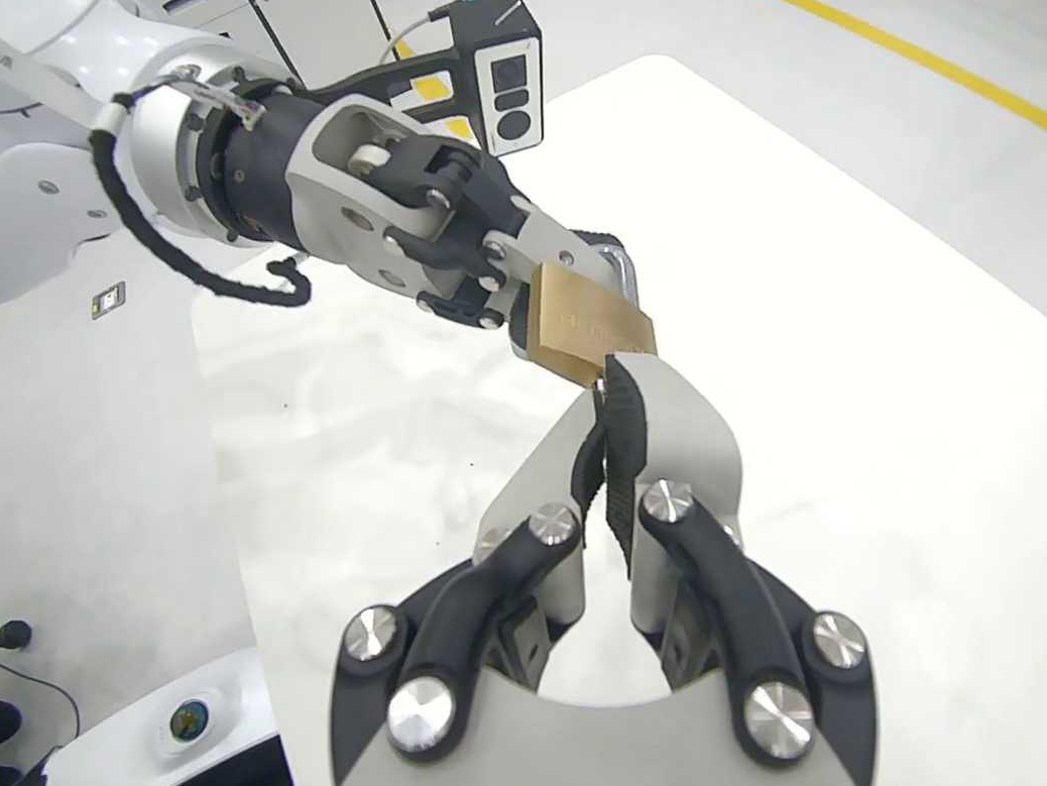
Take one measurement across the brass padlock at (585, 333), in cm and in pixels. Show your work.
Actual size ≈ 3.8 cm
Edges: (566, 379), (606, 287)
Size in the image = √((606 - 566)² + (379 - 287)²) = 100 px
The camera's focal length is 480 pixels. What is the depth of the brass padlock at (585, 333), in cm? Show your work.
Distance = focal length · actual size / size in the image = 480 · 3.8 / 100 = 18.2 cm
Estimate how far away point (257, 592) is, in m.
0.333
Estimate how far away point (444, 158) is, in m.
0.156
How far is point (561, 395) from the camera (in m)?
0.370
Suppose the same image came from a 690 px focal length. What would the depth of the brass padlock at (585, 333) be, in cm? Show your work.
Distance = focal length · actual size / size in the image = 690 · 3.8 / 100 = 26.2 cm
